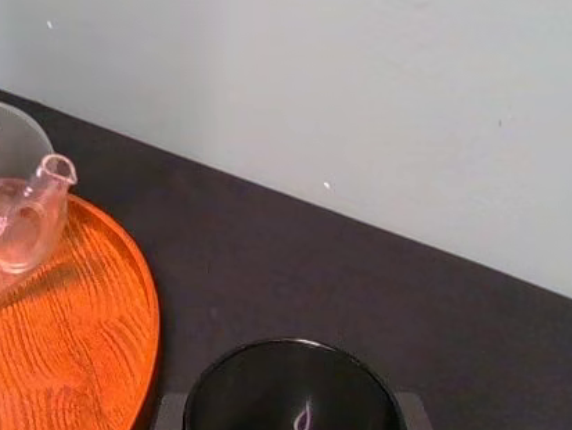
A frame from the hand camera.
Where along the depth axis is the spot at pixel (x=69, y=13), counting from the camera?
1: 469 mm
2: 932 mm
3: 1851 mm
1
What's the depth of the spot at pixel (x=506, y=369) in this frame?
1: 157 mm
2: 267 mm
2
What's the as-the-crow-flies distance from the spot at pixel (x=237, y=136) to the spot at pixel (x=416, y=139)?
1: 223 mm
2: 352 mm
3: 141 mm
3
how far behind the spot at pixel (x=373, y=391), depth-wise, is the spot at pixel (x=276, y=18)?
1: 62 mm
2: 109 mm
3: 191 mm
3
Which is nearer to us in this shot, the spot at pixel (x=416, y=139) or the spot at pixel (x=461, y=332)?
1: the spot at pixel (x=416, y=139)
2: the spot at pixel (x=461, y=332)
2
